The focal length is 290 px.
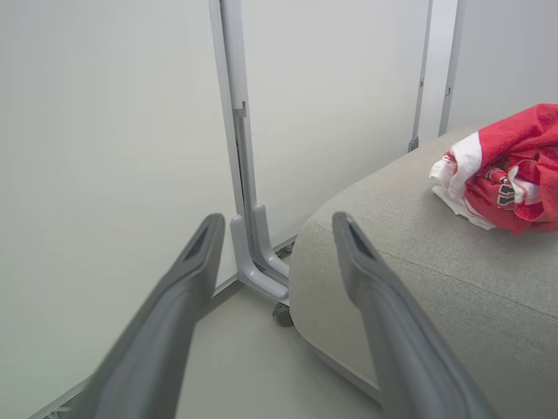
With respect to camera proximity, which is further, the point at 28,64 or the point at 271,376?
the point at 271,376

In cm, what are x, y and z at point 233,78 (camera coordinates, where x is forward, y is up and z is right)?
(60.1, 28.3, -9.8)

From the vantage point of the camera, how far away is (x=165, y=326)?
0.07 m

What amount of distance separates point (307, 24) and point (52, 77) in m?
0.59

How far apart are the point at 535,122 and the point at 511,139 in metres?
0.03

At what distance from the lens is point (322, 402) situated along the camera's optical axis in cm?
52.5

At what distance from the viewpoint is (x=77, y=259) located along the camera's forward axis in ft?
1.52

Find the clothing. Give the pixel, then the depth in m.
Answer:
[537,165], 0.287 m

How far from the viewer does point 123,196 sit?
1.614 feet

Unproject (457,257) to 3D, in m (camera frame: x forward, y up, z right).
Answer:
(0.328, -0.057, 0.212)

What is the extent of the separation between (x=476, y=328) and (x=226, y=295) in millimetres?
624

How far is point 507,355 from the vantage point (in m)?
0.27

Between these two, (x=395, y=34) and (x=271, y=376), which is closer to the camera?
(x=271, y=376)

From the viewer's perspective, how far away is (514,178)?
0.29 m

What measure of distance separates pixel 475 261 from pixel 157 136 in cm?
52.0

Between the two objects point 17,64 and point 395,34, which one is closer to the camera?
point 17,64

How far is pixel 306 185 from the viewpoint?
2.930 feet

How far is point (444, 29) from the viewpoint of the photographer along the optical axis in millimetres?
1200
